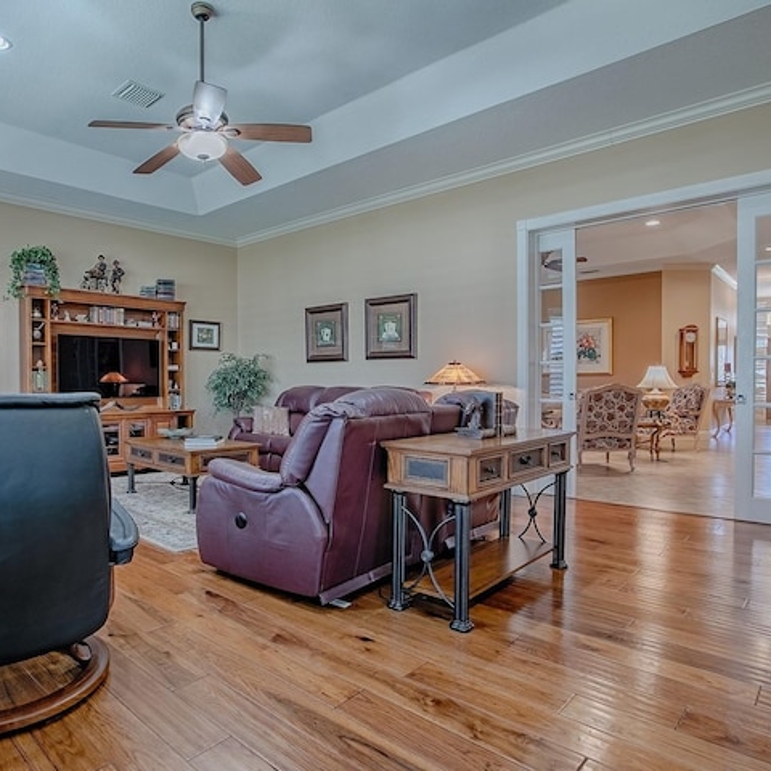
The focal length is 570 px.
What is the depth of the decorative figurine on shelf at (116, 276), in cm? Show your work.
Opposite edges: (119, 261), (114, 293)
True size ≈ 38.5 cm
Size in pixels = √((119 − 114)² + (293 − 261)²) = 32 px
Distance = focal length × true size ÷ size in pixels = 570 × 38.5 ÷ 32 = 685.8 cm
